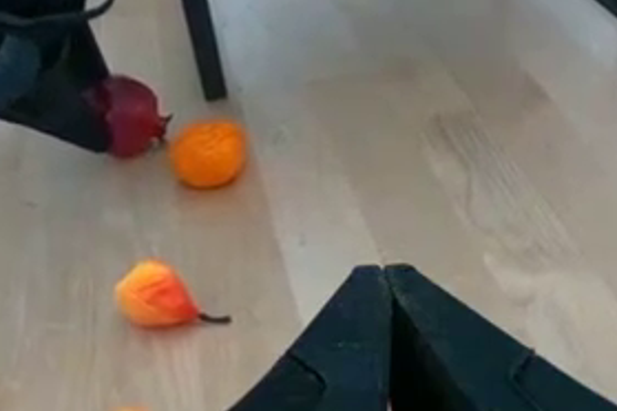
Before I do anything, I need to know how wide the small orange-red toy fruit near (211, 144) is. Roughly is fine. 0.04 meters.
